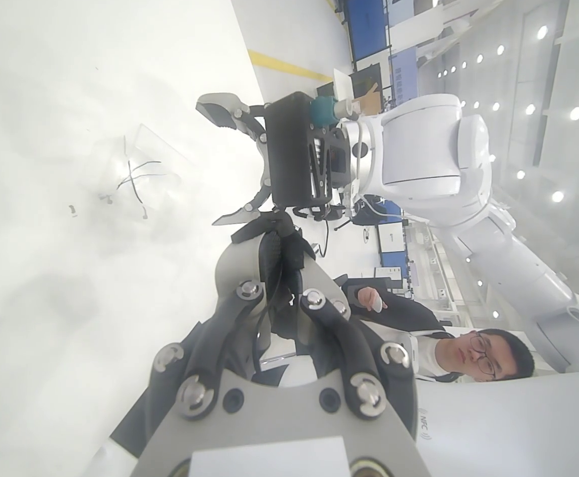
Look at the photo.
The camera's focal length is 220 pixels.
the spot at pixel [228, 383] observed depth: 2.5in.
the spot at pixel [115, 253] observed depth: 10.1in.
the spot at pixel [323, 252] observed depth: 108.5in.
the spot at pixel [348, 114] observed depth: 5.2in.
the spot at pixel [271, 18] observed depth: 86.5in.
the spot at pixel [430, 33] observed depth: 178.9in.
